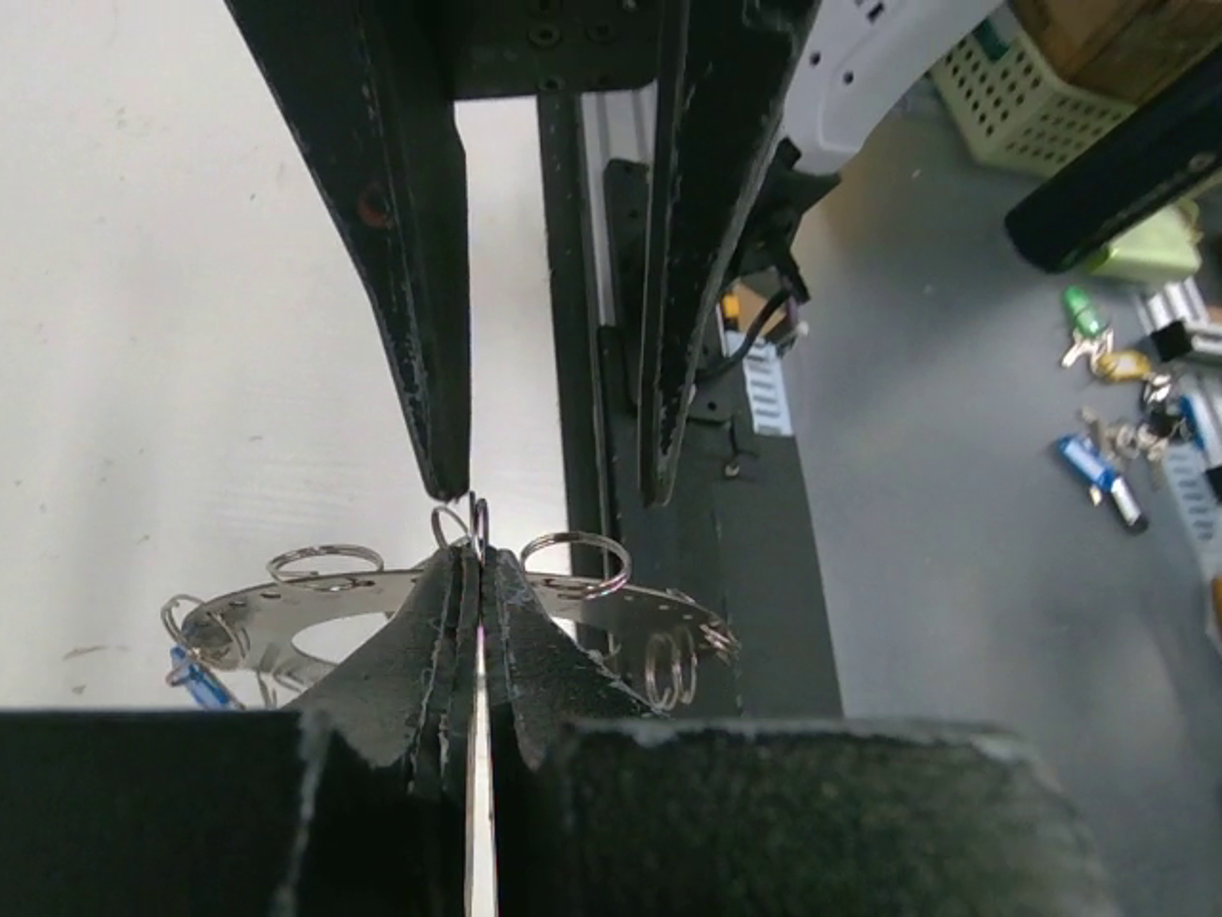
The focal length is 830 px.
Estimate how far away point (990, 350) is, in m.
0.625
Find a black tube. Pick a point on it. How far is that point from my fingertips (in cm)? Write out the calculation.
Where the fingertips would meet: pixel (481, 568), depth ~ 14.9 cm
Black tube: pixel (1219, 113), depth ~ 55.5 cm
Forward = object depth - fingertip depth = 55.5 - 14.9 = 40.6 cm
Right of the fingertips ~ 49.6 cm
Down from the fingertips ~ -25.7 cm
Distance = sqrt(forward**2 + right**2 + down**2) = sqrt(40.6**2 + 49.6**2 + (-25.7)**2) = 69.1 cm
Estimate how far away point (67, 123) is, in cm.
46.7
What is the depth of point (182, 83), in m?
0.501
